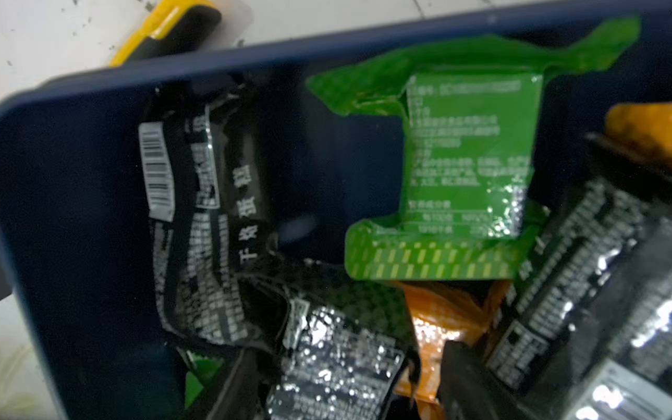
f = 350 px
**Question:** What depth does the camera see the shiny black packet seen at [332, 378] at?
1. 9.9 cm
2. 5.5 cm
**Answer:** 1

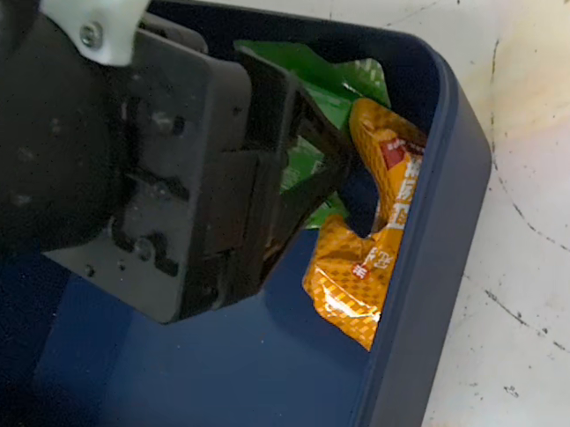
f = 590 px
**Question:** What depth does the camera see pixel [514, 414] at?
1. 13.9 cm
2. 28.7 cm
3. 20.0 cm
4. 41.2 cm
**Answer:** 3

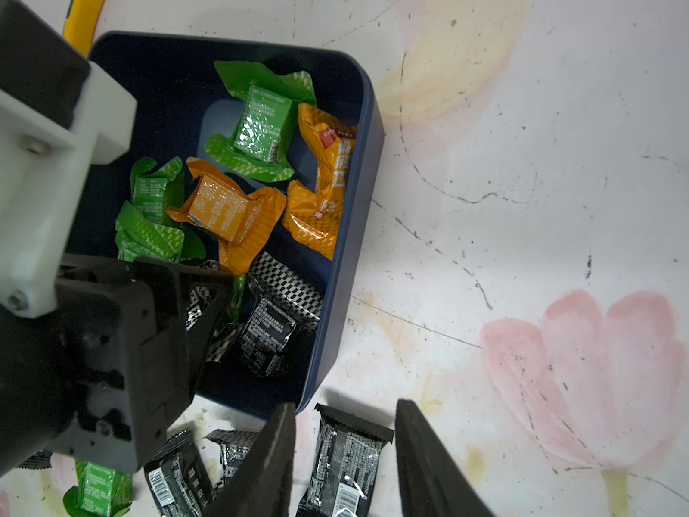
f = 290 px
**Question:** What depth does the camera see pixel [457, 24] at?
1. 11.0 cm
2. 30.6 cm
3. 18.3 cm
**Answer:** 3

